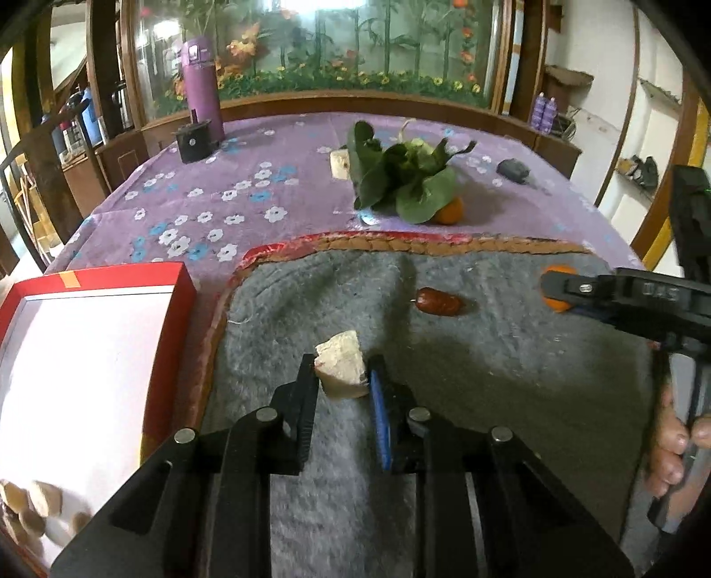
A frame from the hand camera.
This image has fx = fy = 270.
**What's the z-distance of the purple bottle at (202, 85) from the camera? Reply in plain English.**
Looks like 33.7 cm.

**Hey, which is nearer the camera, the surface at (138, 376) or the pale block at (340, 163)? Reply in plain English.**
Looks like the surface at (138, 376).

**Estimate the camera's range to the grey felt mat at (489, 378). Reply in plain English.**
That's 13.7 cm.

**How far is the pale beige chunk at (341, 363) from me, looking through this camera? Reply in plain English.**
Around 10.4 cm.

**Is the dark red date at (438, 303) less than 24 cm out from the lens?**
yes

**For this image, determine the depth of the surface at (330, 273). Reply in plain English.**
The depth is 17.8 cm.

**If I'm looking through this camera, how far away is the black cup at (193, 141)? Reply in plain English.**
The depth is 34.6 cm.

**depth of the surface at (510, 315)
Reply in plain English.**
Roughly 16.7 cm.

